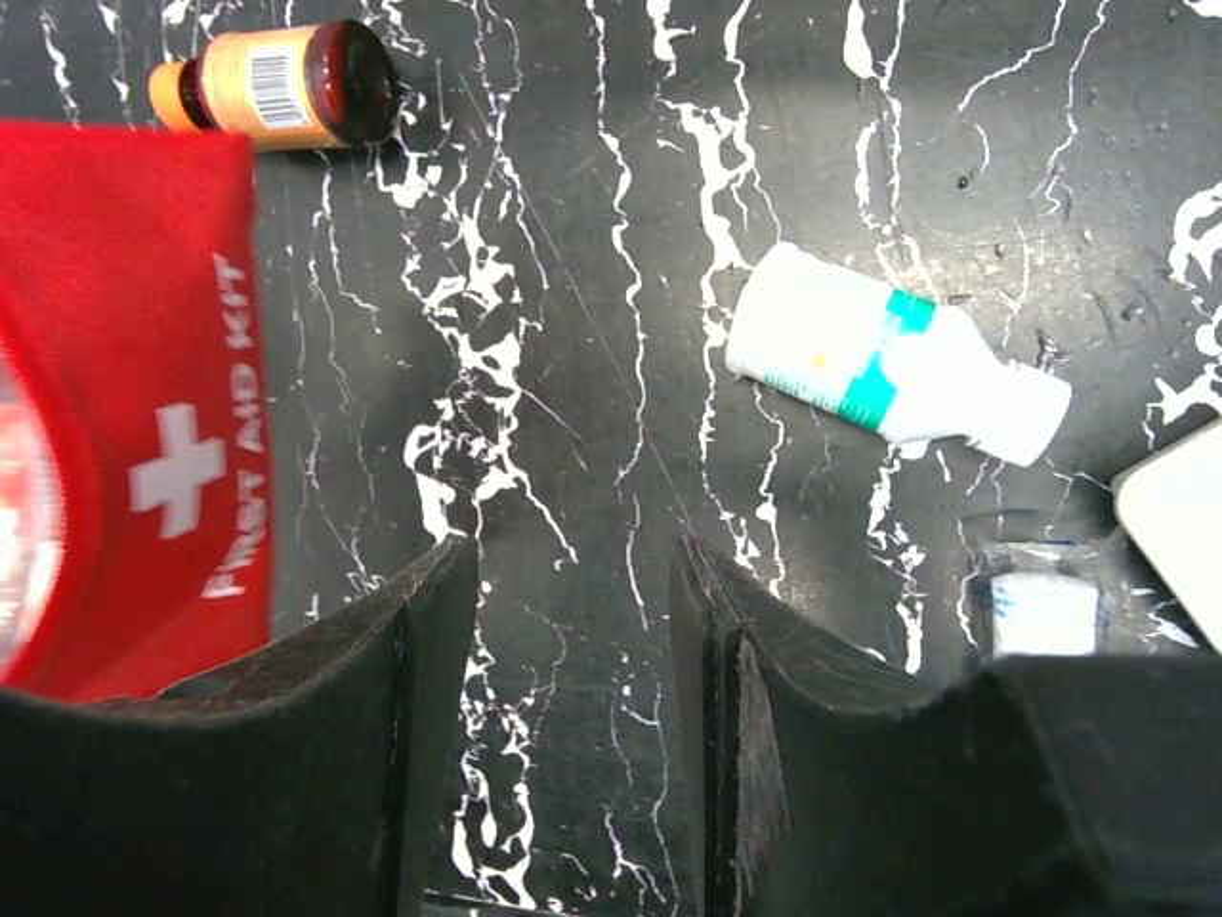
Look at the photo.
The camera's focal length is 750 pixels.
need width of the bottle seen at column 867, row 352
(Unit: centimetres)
4.2 cm
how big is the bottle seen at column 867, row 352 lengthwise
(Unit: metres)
0.100 m
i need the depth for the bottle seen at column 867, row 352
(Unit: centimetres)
22.2 cm
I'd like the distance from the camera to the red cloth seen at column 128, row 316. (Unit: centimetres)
17.5 cm
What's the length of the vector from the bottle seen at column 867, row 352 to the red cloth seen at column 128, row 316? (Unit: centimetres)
19.5 cm
